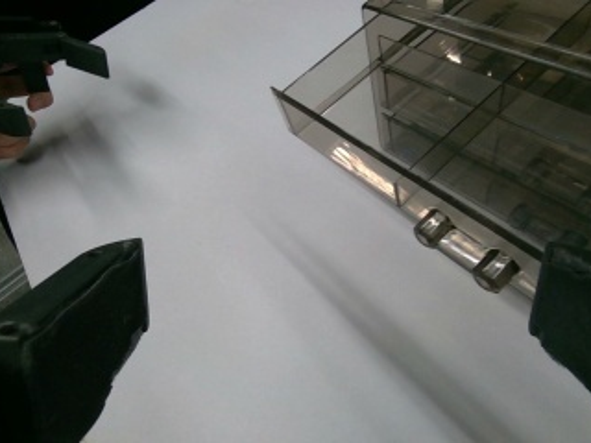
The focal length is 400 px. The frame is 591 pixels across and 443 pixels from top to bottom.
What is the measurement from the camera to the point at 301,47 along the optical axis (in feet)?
1.257

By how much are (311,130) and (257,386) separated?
13.7 cm

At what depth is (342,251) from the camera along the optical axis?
0.808ft

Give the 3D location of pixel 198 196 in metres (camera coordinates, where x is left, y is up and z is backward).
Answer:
(0.074, 0.019, -0.309)

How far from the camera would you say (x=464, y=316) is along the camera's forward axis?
204 millimetres

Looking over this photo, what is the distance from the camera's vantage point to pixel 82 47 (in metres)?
0.335

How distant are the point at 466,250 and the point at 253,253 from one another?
0.155 meters

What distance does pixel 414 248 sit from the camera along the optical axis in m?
0.234

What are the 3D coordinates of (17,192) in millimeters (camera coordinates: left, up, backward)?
(266, 28, -383)

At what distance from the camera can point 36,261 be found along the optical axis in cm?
32.1

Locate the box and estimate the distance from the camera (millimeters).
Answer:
(553, 111), 161 millimeters

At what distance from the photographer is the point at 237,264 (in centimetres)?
26.4

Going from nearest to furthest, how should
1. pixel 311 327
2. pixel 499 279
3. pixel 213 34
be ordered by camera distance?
pixel 499 279 → pixel 311 327 → pixel 213 34

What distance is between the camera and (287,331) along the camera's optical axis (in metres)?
0.228

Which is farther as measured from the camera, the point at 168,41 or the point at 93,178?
the point at 168,41

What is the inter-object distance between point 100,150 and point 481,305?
0.351 m

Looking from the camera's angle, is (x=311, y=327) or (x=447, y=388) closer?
(x=447, y=388)

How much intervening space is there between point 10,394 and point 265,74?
0.358m

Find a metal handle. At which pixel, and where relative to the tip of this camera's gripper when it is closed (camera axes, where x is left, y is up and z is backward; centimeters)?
(460, 248), offset (-4.7, -0.3, -2.4)
